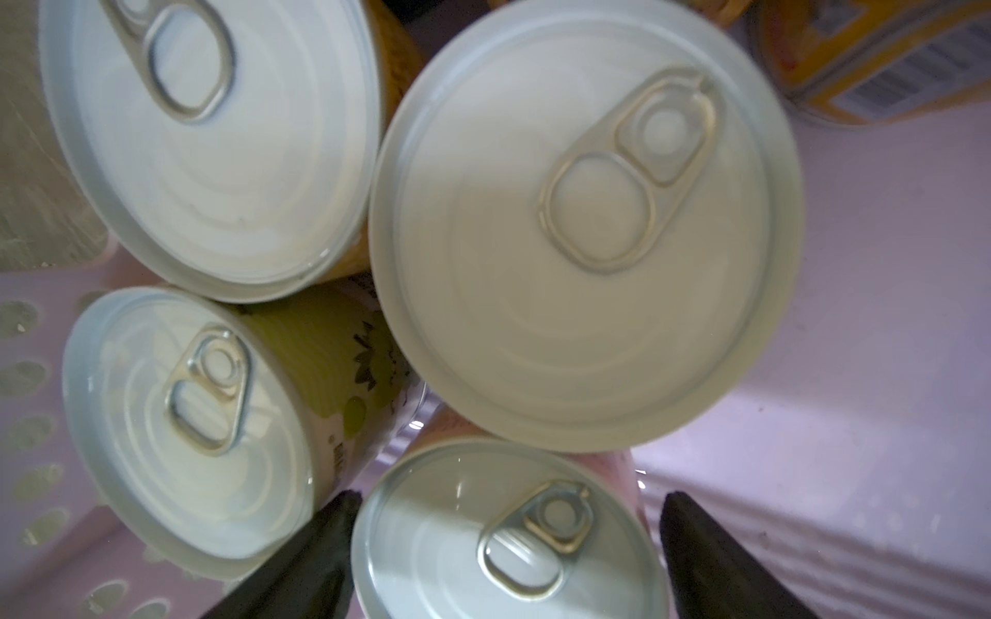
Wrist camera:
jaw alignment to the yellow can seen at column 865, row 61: Right: 3 inches, up: 4 inches
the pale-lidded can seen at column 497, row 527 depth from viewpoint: 3 inches
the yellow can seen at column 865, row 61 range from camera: 3 inches
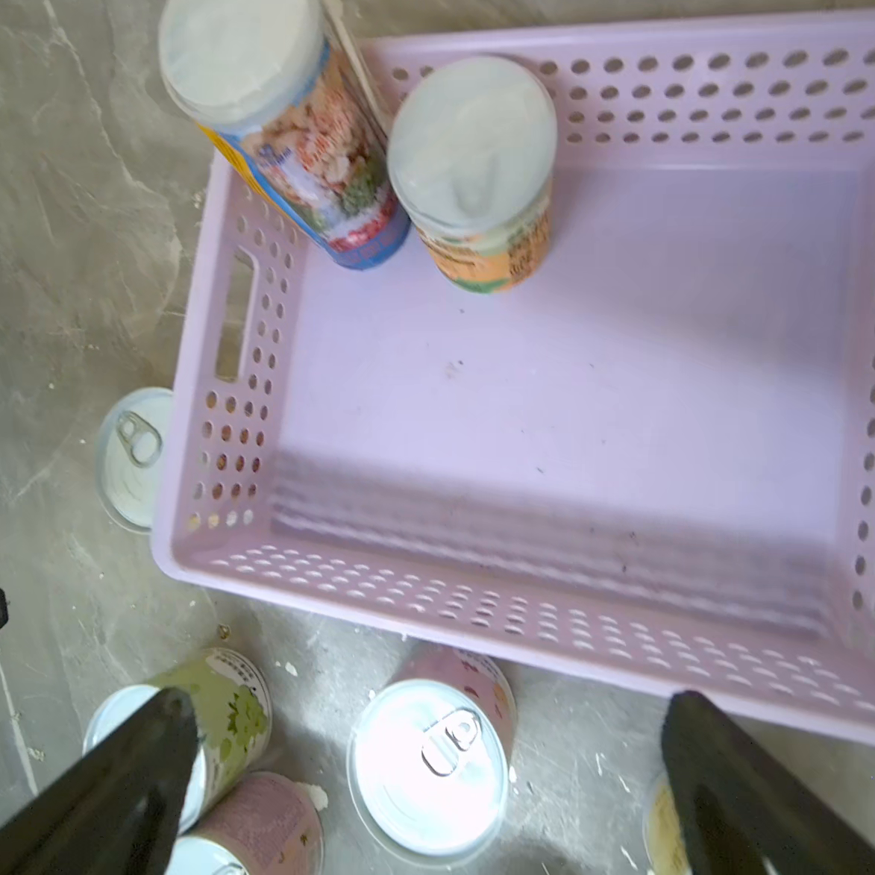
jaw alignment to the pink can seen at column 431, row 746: Right: 0 inches, down: 5 inches
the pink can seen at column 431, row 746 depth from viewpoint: 9 inches
